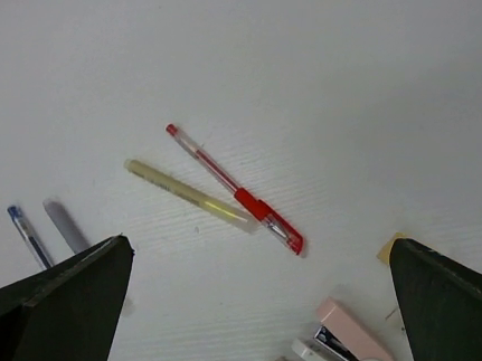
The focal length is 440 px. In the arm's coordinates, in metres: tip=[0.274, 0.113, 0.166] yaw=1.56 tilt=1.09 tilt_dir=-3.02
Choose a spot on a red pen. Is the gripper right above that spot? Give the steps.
Red pen: pixel (277, 226)
Where the gripper would land: (322, 267)
Offset right in the picture ≈ -0.030 m
Offset up in the picture ≈ 0.029 m
Picture right, in the arm's axes = (cos(yaw), sin(yaw)) = (cos(1.56), sin(1.56)) = (0.011, 1.000)
Picture up, in the arm's axes = (-sin(yaw), cos(yaw)) = (-1.000, 0.011)
Move = offset right · picture right + offset up · picture up = -0.030 · (0.011, 1.000) + 0.029 · (-1.000, 0.011) = (-0.029, -0.030) m
Target = tip + move = (0.274, 0.113) + (-0.029, -0.030) = (0.245, 0.083) m
Distance to move = √((-0.029)² + (-0.030)²) = 0.042 m
Lined up (within 0.02 m)? 0.042 ≥ 0.02, so no
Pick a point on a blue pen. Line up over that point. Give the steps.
Blue pen: pixel (19, 220)
Where the gripper would land: (322, 267)
Offset right in the picture ≈ -0.257 m
Offset up in the picture ≈ 0.042 m
Picture right, in the arm's axes = (cos(yaw), sin(yaw)) = (cos(1.56), sin(1.56)) = (0.011, 1.000)
Picture up, in the arm's axes = (-sin(yaw), cos(yaw)) = (-1.000, 0.011)
Move = offset right · picture right + offset up · picture up = -0.257 · (0.011, 1.000) + 0.042 · (-1.000, 0.011) = (-0.045, -0.257) m
Target = tip + move = (0.274, 0.113) + (-0.045, -0.257) = (0.229, -0.144) m
Distance to move = √((-0.045)² + (-0.257)²) = 0.261 m
Lined up before moving (within 0.02 m)? 0.261 ≥ 0.02, so no
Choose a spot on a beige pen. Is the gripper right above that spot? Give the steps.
Beige pen: pixel (235, 216)
Where the gripper would land: (322, 267)
Offset right in the picture ≈ -0.061 m
Offset up in the picture ≈ 0.037 m
Picture right, in the arm's axes = (cos(yaw), sin(yaw)) = (cos(1.56), sin(1.56)) = (0.011, 1.000)
Picture up, in the arm's axes = (-sin(yaw), cos(yaw)) = (-1.000, 0.011)
Move = offset right · picture right + offset up · picture up = -0.061 · (0.011, 1.000) + 0.037 · (-1.000, 0.011) = (-0.038, -0.061) m
Target = tip + move = (0.274, 0.113) + (-0.038, -0.061) = (0.236, 0.052) m
Distance to move = √((-0.038)² + (-0.061)²) = 0.072 m
Lined up (within 0.02 m)? 0.072 ≥ 0.02, so no
